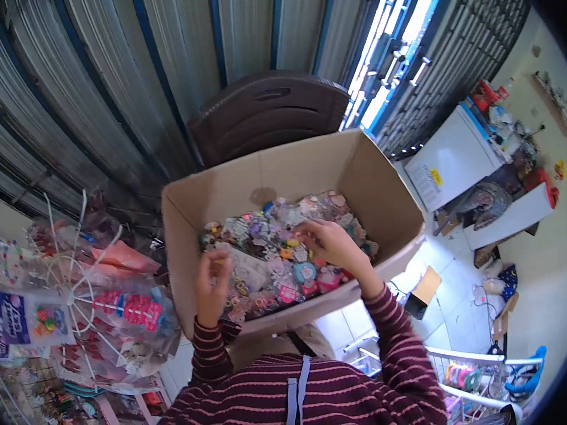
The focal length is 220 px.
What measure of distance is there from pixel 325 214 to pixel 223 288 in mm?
515

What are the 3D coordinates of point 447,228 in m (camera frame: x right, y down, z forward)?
(1.454, 0.151, 1.518)

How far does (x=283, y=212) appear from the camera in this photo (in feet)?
2.404

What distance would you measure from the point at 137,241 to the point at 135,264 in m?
0.741

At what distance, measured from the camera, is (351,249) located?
0.334m

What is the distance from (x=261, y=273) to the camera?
61.2 centimetres

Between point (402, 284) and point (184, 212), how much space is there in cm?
143.6

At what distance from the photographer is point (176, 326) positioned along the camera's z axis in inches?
13.03

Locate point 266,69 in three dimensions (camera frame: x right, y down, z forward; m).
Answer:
(-0.039, -0.398, 0.511)

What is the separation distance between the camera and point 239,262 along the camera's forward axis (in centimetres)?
62.7

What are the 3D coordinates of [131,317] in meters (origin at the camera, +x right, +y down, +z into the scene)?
(-0.225, 0.162, 0.243)

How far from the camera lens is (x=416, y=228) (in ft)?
4.934

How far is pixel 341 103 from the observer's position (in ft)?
1.651

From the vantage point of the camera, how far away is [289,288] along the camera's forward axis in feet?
1.928

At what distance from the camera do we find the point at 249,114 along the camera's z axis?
47.4 centimetres

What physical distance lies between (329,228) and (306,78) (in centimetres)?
42.4
